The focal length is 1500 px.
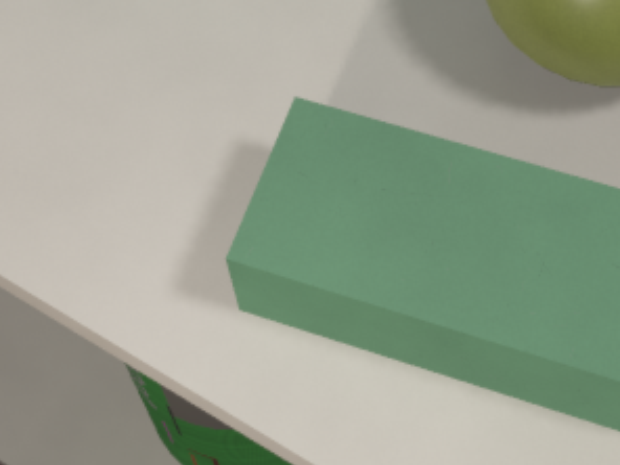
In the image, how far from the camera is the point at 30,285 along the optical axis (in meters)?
0.337

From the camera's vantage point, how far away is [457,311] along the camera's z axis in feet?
0.982

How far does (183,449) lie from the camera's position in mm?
577

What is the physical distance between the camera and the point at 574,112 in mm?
348

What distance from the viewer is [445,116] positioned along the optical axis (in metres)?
0.350

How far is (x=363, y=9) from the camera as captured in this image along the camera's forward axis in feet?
1.195

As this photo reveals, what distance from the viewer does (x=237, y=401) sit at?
322 mm

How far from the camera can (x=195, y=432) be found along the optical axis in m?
0.545
